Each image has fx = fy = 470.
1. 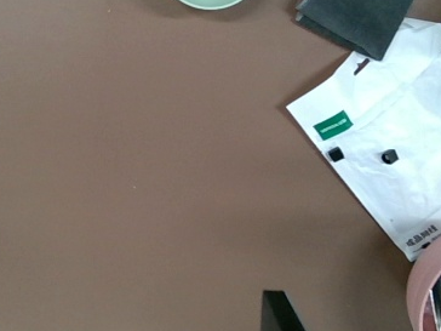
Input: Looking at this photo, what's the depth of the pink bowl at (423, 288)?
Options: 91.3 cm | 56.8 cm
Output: 56.8 cm
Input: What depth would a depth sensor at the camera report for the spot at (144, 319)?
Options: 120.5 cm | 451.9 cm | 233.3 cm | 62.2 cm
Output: 62.2 cm
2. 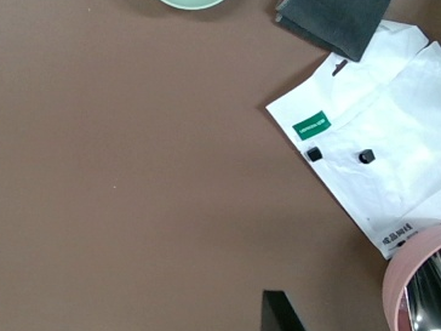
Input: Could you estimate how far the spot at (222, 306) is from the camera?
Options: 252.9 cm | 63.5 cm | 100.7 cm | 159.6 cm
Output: 63.5 cm
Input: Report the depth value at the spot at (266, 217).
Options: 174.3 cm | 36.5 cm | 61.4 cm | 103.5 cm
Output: 61.4 cm
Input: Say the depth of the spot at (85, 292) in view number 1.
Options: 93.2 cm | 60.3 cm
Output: 60.3 cm
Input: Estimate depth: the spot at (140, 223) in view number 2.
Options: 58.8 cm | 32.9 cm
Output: 58.8 cm
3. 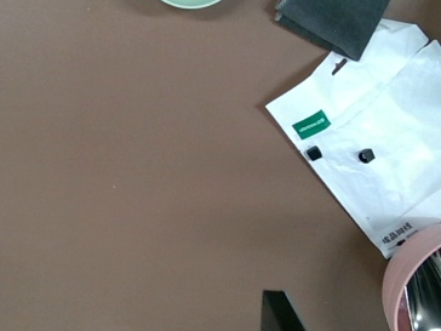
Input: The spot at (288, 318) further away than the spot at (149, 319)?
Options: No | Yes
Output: No
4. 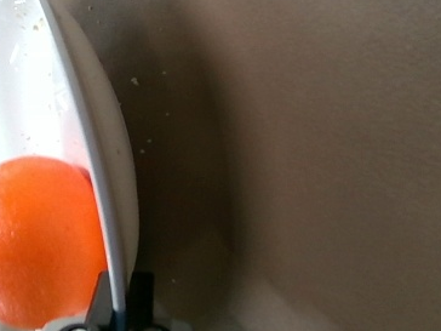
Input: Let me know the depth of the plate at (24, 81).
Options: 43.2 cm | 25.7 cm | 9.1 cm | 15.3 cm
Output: 25.7 cm
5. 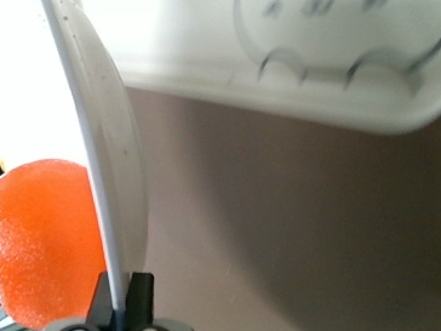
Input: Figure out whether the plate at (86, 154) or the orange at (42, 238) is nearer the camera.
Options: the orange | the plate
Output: the plate
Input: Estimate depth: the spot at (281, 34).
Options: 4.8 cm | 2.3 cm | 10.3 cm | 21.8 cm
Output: 21.8 cm
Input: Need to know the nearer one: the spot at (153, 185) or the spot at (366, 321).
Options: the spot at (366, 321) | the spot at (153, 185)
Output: the spot at (366, 321)
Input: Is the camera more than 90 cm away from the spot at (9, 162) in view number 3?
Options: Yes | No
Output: No
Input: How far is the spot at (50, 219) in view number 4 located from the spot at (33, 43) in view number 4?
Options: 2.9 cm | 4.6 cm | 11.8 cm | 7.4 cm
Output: 11.8 cm
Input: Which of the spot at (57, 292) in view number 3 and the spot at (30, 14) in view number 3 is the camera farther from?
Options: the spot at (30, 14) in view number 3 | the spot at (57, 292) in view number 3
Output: the spot at (57, 292) in view number 3
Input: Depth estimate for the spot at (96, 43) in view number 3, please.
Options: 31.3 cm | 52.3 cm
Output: 52.3 cm
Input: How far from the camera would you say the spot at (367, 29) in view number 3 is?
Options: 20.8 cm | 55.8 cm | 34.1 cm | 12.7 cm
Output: 55.8 cm
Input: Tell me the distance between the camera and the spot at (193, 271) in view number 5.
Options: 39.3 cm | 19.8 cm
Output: 39.3 cm
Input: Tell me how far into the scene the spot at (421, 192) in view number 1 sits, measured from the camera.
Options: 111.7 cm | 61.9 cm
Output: 61.9 cm
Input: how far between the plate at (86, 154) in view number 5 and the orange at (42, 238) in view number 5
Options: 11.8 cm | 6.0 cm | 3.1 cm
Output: 6.0 cm
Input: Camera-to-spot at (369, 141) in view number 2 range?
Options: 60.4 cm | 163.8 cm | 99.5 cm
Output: 60.4 cm
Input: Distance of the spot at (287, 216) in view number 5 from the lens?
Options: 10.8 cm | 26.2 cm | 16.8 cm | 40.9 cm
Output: 26.2 cm
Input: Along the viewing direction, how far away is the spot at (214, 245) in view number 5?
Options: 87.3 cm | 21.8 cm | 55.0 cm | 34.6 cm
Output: 34.6 cm
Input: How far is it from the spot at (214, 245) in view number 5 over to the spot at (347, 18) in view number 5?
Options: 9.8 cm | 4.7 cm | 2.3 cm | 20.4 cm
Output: 20.4 cm
